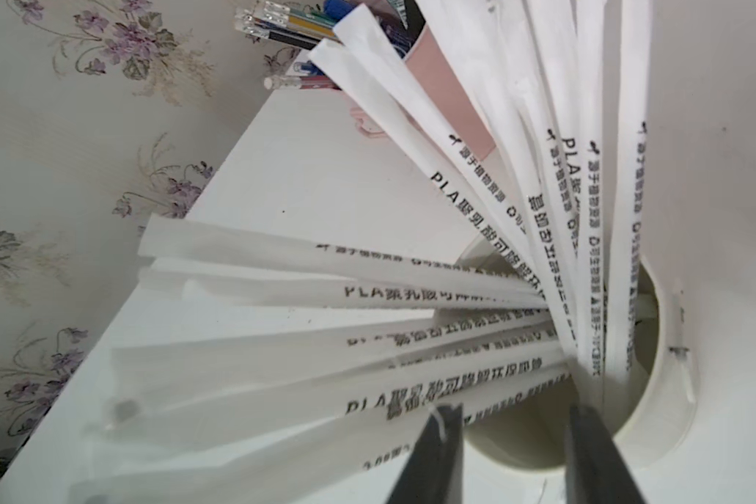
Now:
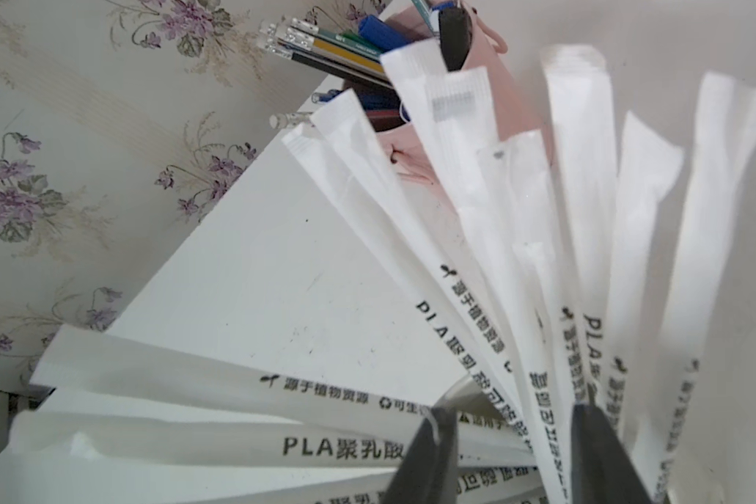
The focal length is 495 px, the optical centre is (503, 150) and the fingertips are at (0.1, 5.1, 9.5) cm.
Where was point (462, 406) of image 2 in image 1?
[475, 264]
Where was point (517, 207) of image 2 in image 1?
[507, 51]
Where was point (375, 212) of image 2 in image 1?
[391, 103]
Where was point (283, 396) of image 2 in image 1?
[336, 258]
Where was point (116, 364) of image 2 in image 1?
[201, 238]
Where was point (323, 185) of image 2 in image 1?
[348, 89]
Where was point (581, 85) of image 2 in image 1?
out of view
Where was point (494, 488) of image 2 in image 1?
[510, 322]
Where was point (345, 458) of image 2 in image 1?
[393, 299]
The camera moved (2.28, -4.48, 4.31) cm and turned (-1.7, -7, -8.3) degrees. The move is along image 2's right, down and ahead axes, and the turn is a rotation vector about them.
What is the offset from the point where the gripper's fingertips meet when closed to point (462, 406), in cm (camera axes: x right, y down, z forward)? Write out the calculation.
Match in image 1: (475, 264)
Lens distortion: small
Corrected for the turn = (475, 264) rotated by (1.7, 7, 8.3) degrees = (520, 248)
Shift in y = 248 - 406 = -158 px
Pixels from centre = 248 - 150 = 98 px
Depth = (focal length × move down - pixels from centre × move ahead) / shift = (495 × (-4.48) - 98 × 4.31) / (-158) = (-2217.6 - 422.38) / (-158) = -2639.98 / (-158) = 16.7 cm
Right of the camera ≈ -1.4 cm
Down from the camera ≈ 8.1 cm
Offset = (right, down, depth) - fingertips = (-1.4, 8.1, 16.7) - (0.1, 5.1, 9.5) = (-1.5, 3.0, 7.2) cm
Would the fingertips close on that exact spot? no
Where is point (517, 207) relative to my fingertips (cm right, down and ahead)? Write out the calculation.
Match in image 1: (507, 51)
Lens distortion: small, but non-square pixels can throw off triangulation
Estimated depth ≈ 11.6 cm
Right of the camera = (x - centre x) × depth / focal length = (517 - 503) × 11.6 / 495 = 0.3 cm
Down from the camera = (y - centre y) × depth / focal length = (207 - 150) × 11.6 / 495 = 1.3 cm
Offset = (right, down, depth) - fingertips = (0.3, 1.3, 11.6) - (0.1, 5.1, 9.5) = (0.2, -3.8, 2.1) cm
Would the fingertips close on that exact spot? no
